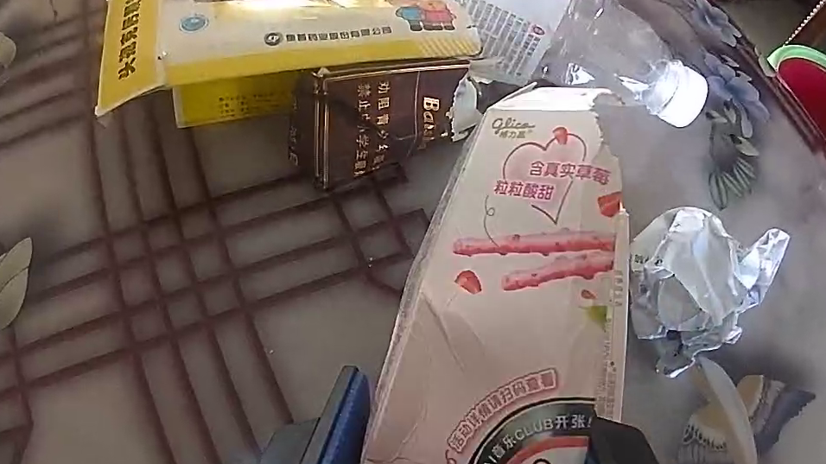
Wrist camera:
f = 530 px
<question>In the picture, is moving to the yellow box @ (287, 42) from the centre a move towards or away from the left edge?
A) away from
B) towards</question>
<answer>B</answer>
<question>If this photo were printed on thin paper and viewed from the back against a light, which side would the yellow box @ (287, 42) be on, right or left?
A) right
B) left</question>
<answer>A</answer>
